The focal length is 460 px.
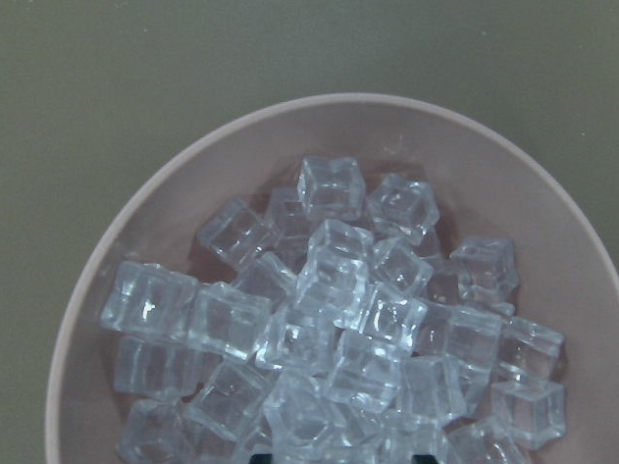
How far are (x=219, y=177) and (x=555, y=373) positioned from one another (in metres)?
0.163

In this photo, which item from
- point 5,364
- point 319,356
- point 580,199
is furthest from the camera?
point 580,199

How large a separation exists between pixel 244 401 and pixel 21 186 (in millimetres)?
153

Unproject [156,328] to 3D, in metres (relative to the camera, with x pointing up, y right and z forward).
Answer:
(-0.033, -0.053, 0.157)

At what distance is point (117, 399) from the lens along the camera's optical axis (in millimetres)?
165

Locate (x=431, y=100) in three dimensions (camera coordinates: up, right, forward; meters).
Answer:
(0.081, 0.075, 0.282)

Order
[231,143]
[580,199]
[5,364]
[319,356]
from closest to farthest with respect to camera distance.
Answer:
[231,143] < [319,356] < [5,364] < [580,199]

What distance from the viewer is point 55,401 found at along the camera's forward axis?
4.91 inches

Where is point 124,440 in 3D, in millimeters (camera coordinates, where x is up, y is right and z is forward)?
(-76, -67, 165)

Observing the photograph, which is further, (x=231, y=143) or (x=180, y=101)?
(x=180, y=101)

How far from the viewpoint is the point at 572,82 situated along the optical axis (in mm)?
307

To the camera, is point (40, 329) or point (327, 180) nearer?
point (327, 180)

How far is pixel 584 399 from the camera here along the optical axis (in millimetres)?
186

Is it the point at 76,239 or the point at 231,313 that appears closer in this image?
the point at 231,313

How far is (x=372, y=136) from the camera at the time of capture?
18.6cm

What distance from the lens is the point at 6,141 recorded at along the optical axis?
22.7 centimetres

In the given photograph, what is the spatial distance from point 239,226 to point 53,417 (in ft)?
0.326

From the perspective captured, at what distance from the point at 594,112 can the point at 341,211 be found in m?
0.223

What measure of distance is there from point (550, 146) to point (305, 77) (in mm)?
165

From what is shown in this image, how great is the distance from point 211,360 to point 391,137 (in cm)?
11.3

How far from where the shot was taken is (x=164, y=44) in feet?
0.827

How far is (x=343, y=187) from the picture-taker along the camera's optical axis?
19.4 centimetres

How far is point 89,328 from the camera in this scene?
14.1 centimetres
